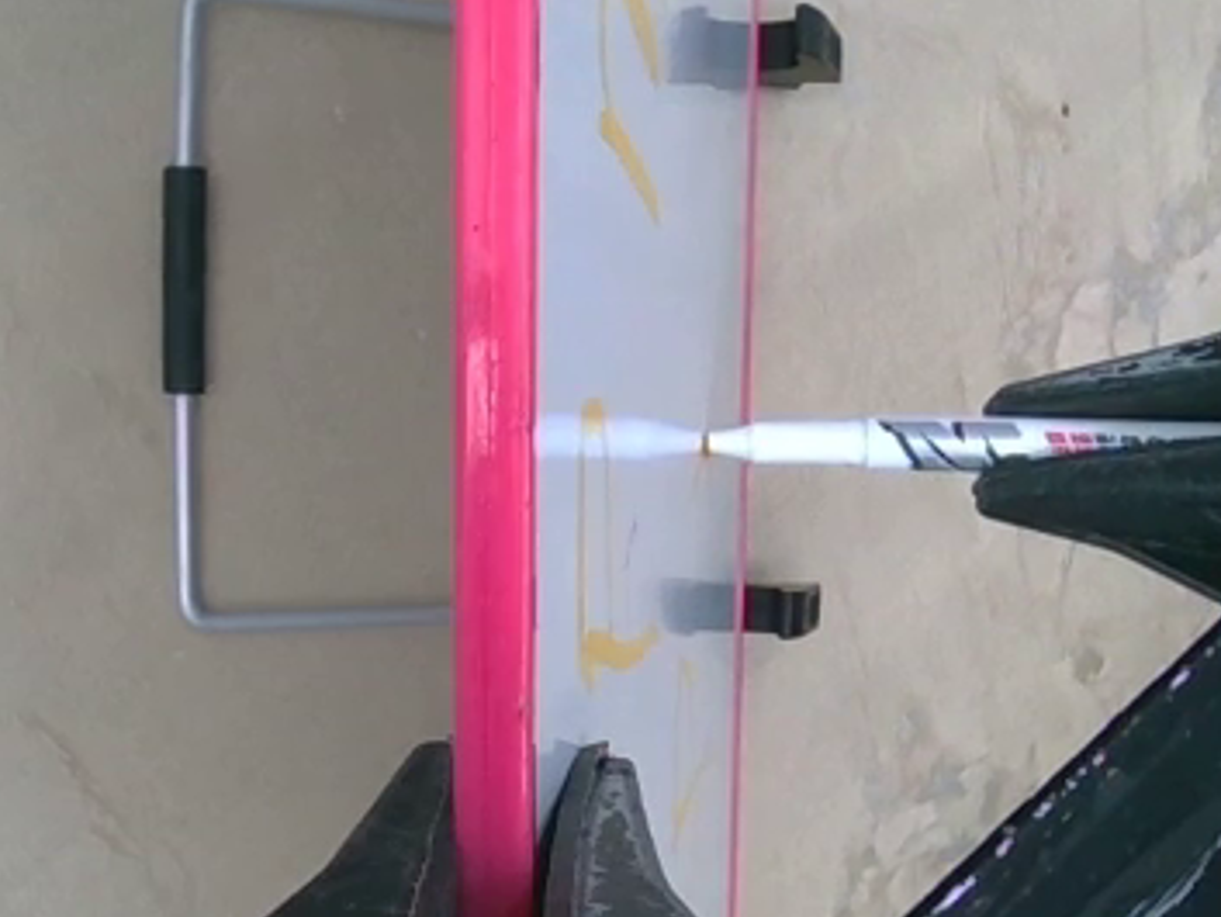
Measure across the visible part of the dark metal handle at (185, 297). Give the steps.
True size: about 5.2 cm
Edges: (185, 167), (185, 392)
Size in the image = 392 - 167 = 225 px
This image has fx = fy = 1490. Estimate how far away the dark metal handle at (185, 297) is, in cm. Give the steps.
Depth = focal length * true size / size in the image = 1490 * 5.2 / 225 = 34.4 cm
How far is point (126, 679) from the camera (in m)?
0.35
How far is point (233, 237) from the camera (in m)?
0.35
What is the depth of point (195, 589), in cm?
36.0
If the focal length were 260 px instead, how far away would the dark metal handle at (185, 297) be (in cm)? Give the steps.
Depth = focal length * true size / size in the image = 260 * 5.2 / 225 = 6.0 cm
